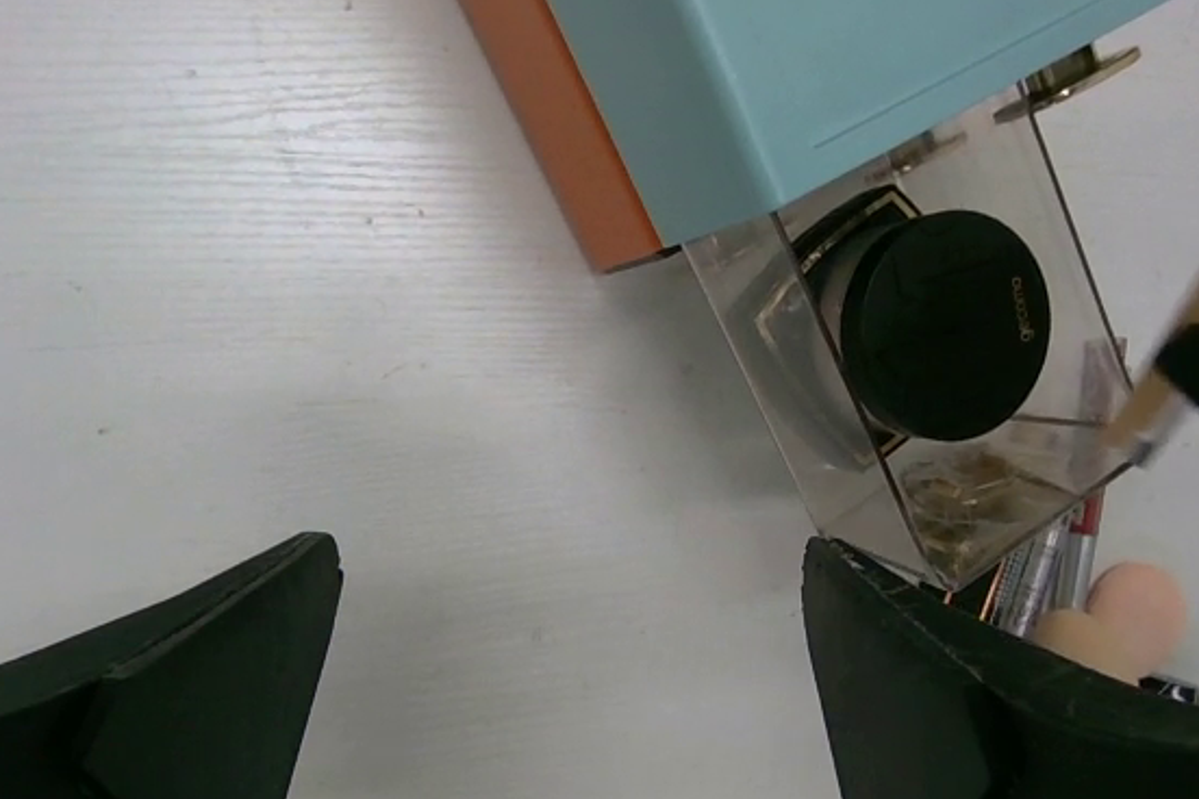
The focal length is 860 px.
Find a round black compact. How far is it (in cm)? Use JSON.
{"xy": [943, 326], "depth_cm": 22.7}
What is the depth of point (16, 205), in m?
0.275
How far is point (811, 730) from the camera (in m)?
0.379
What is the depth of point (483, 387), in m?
0.323
